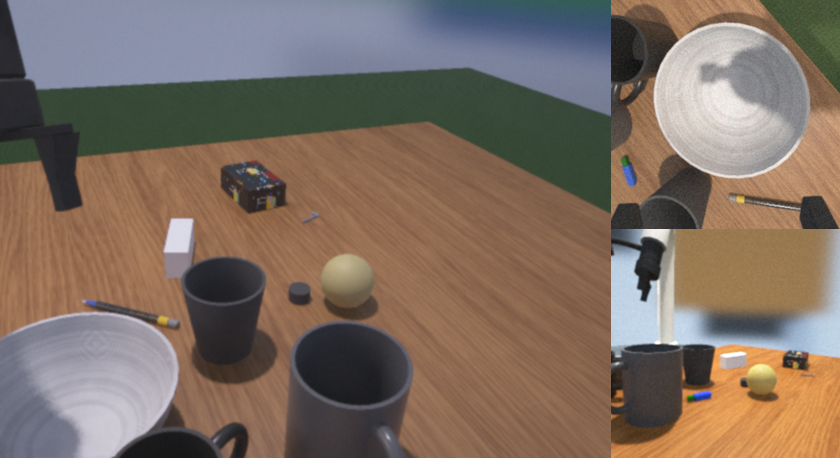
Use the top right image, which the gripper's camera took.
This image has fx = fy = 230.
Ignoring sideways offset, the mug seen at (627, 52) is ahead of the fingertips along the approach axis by 0.215 metres.
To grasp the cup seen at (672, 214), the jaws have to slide left.
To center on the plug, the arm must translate left.
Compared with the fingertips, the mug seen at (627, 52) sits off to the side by 0.115 metres to the left.
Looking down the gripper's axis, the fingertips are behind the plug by 0.191 metres.
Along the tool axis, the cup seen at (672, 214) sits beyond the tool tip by 0.142 metres.
